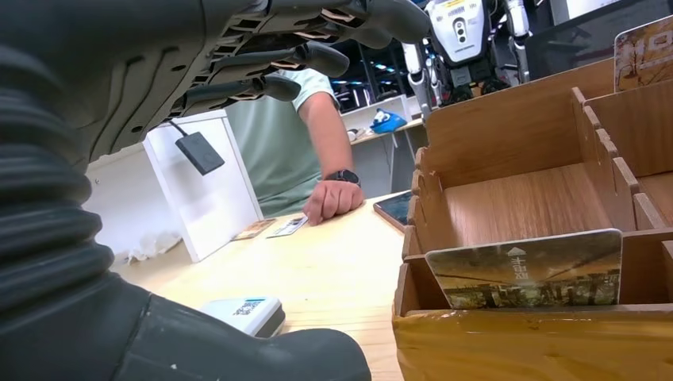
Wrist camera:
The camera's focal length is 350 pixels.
The camera sees the surface at (548, 333) at a depth of 116 mm.
Between the surface at (570, 348) and the surface at (657, 28), the nearer to the camera turns out to be the surface at (570, 348).
Measured from the camera, the surface at (636, 157) is 195 mm away.
The camera's distance to the surface at (628, 135) comes out to 193 mm.
The surface at (528, 114) has a depth from the camera of 232 mm.
